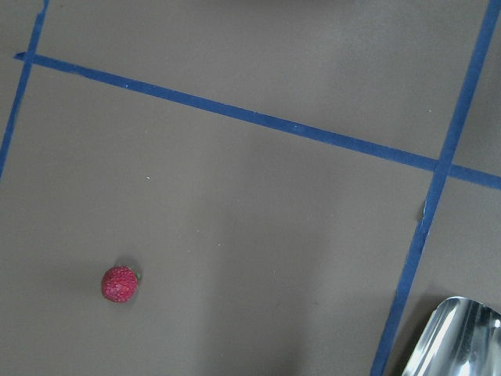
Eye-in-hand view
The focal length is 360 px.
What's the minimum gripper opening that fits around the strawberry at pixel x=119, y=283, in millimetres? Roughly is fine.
30

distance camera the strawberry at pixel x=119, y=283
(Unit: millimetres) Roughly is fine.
311

